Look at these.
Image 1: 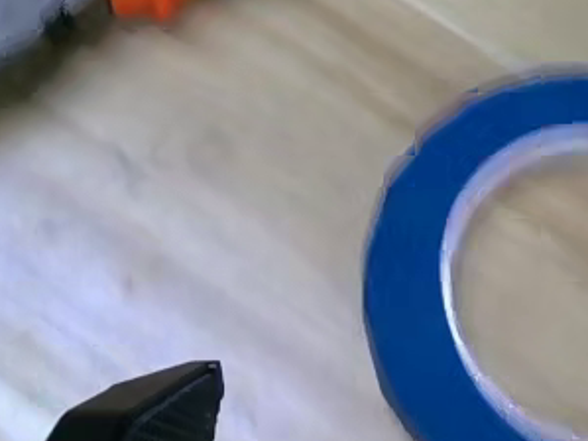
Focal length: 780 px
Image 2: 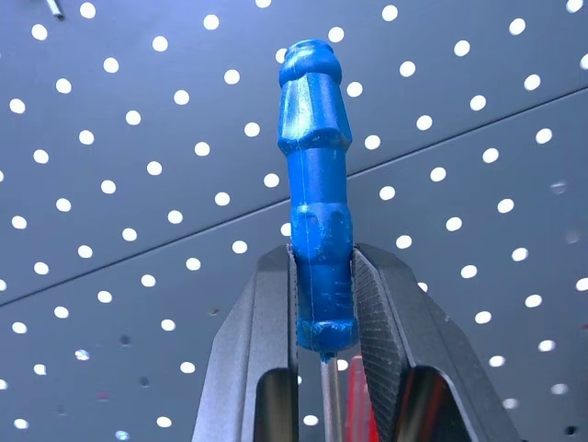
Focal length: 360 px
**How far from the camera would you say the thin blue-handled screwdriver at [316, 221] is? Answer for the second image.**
95 mm.

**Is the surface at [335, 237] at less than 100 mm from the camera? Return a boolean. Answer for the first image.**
false

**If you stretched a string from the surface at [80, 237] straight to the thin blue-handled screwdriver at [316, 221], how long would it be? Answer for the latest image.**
Somewhere around 130 mm.

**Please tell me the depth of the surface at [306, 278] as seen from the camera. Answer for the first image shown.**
Close to 188 mm.

